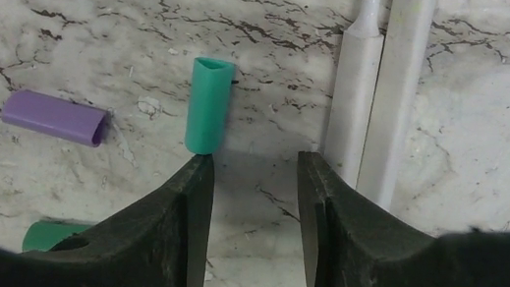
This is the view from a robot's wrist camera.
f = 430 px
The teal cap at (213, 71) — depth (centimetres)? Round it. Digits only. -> 13
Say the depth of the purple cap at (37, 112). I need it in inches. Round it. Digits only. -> 5
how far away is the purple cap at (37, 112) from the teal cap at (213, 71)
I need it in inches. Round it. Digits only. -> 2
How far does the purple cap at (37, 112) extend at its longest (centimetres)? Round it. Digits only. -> 3
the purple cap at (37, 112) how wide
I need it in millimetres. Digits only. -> 12
